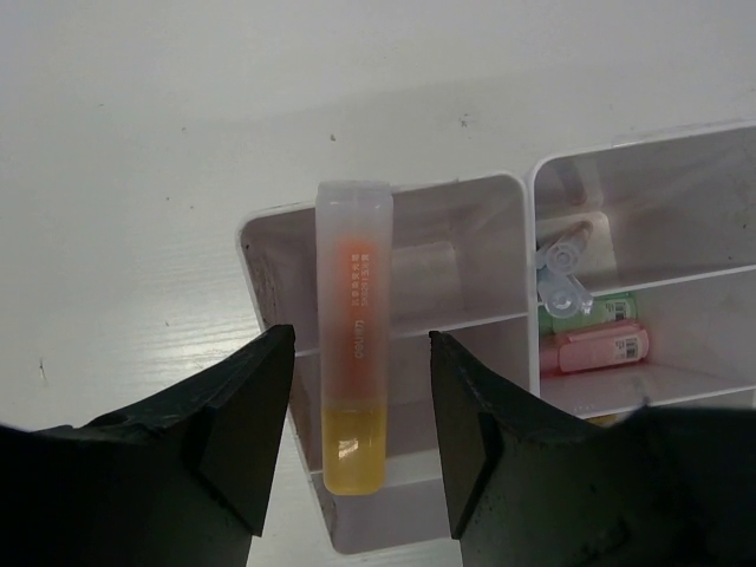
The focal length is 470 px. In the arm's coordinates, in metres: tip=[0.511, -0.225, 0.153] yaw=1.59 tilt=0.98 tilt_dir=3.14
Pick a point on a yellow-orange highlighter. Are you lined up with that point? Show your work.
Yellow-orange highlighter: pixel (352, 354)
Spot straight below the gripper: (359, 339)
Offset right in the image ≈ -0.002 m
Offset up in the image ≈ -0.005 m
Image right, in the arm's axes = (cos(yaw), sin(yaw)) = (cos(1.59), sin(1.59)) = (-0.019, 1.000)
Image up, in the arm's axes = (-sin(yaw), cos(yaw)) = (-1.000, -0.019)
Move = offset right × image right + offset up × image up = -0.002 × (-0.019, 1.000) + (-0.005) × (-1.000, -0.019) = (0.005, -0.002) m
Target = tip + move = (0.511, -0.225) + (0.005, -0.002) = (0.516, -0.227) m
Length of the move = √(0.005² + (-0.002)²) = 0.005 m
Lined up (within 0.02 m)? 0.005 < 0.02, so yes
